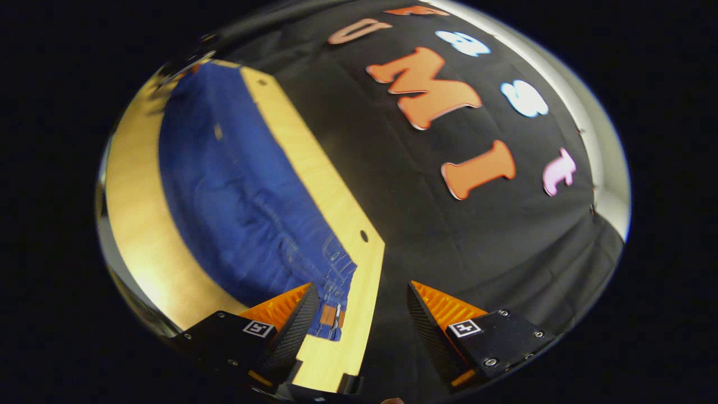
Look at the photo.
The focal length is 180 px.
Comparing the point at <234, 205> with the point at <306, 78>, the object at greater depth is the point at <306, 78>.
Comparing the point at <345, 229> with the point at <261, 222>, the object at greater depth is the point at <345, 229>.
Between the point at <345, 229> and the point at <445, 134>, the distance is 18.6 in.
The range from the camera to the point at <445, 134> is 19.3 in.
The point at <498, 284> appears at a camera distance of 17.4 in.
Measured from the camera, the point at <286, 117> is 21.8 in away.
